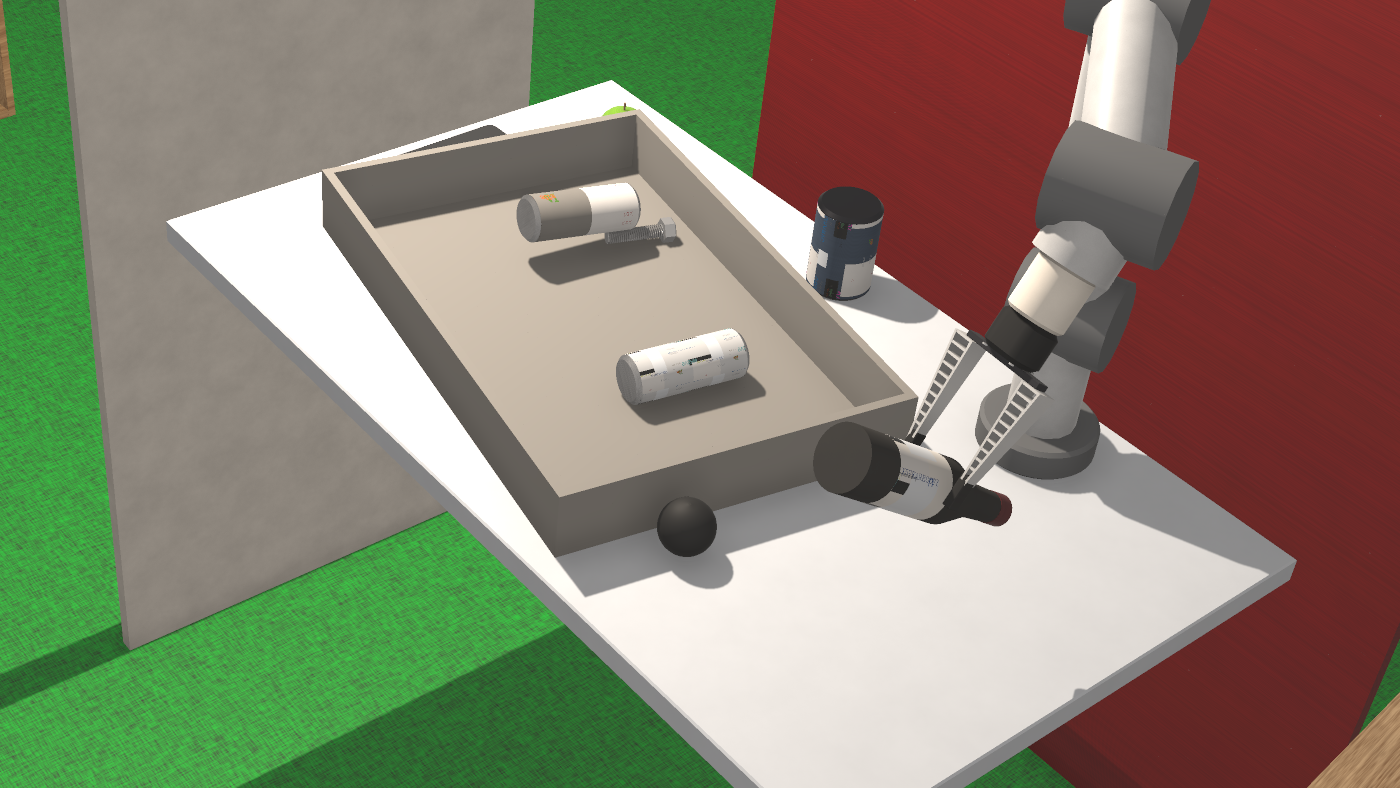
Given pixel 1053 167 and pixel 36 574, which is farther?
pixel 36 574

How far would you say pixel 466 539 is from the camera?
3.155m

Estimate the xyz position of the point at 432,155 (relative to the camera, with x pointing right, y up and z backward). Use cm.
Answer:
(-30.3, 27.0, -232.8)

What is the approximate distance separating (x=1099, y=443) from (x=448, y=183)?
2.610 feet

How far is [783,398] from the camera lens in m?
2.150

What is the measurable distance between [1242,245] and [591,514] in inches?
34.20

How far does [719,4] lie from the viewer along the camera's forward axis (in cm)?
465.1

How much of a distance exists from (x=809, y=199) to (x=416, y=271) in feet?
2.594

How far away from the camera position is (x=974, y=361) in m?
1.757

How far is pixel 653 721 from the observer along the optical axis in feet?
9.495

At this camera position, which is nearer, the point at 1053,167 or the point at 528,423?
the point at 1053,167

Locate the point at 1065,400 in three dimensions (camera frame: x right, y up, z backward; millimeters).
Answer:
(366, -7, -2059)

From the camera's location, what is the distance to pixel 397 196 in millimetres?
2337

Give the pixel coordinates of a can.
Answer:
(682, 366)

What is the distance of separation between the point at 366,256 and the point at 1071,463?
0.778m

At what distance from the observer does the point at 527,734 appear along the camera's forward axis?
2.851 metres

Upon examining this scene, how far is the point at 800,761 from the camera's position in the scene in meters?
1.754

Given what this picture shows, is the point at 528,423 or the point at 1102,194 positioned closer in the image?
the point at 1102,194
